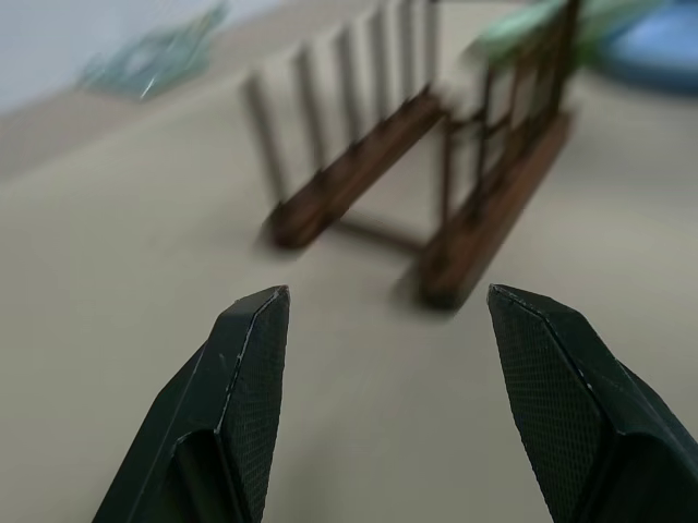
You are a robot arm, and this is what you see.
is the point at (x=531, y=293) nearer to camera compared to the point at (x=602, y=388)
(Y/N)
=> N
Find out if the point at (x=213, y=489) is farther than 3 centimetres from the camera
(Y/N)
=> Y
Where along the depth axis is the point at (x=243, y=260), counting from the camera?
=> Depth: 22.3 centimetres.
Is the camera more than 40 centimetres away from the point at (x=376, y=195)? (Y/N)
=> N
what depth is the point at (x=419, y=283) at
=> 20.0 centimetres from the camera.
